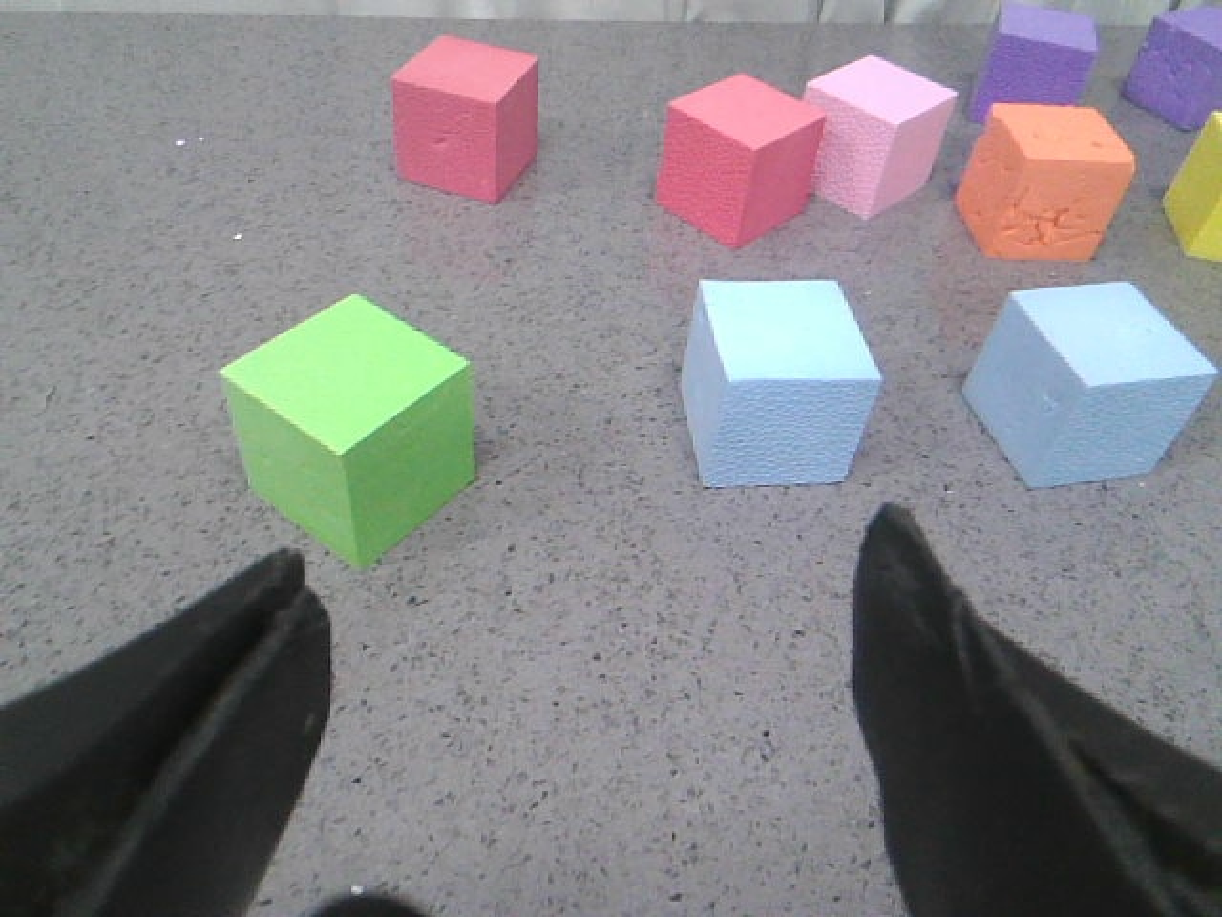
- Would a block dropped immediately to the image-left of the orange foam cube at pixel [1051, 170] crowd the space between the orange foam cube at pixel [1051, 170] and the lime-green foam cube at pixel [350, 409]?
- yes
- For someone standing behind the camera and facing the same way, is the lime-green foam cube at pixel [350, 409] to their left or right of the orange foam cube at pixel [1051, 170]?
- left
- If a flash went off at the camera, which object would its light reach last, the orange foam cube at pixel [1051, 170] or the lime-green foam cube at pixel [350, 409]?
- the orange foam cube
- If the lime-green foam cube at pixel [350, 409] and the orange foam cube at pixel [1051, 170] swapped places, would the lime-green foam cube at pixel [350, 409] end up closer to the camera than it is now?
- no
